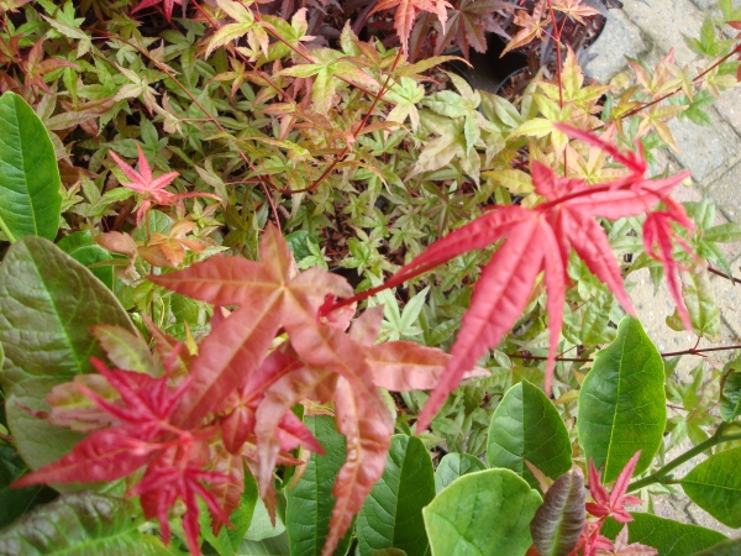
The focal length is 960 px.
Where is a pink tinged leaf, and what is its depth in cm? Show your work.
Pixel: (493, 307)
Endpoints: (421, 430), (540, 218)
Apparent size = √((540 − 421)² + (430 − 218)²) = 243 px
Physical size ≈ 6.2 cm
Depth = focal length × physical size / apparent size = 960 × 6.2 / 243 = 24.5 cm
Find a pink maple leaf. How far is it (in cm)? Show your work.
Pixel: (152, 185)
Endpoints: (110, 153), (219, 198)
Apparent size = √((219 − 110)² + (198 − 153)²) = 118 px
Physical size ≈ 4.8 cm
Depth = focal length × physical size / apparent size = 960 × 4.8 / 118 = 39.1 cm
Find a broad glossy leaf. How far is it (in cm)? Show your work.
Pixel: (623, 402)
Endpoints: (610, 481), (635, 319)
Apparent size = √((635 − 610)² + (481 − 319)²) = 164 px
Physical size ≈ 6.3 cm
Depth = focal length × physical size / apparent size = 960 × 6.3 / 164 = 36.9 cm
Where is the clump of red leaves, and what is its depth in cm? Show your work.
Pixel: (547, 255)
Endpoints: (416, 425), (688, 173)
Apparent size = √((688 − 416)² + (425 − 173)²) = 371 px
Physical size ≈ 9.8 cm
Depth = focal length × physical size / apparent size = 960 × 9.8 / 371 = 25.4 cm
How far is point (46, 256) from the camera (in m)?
0.29
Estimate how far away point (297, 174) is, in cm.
49.6
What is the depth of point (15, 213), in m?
0.34
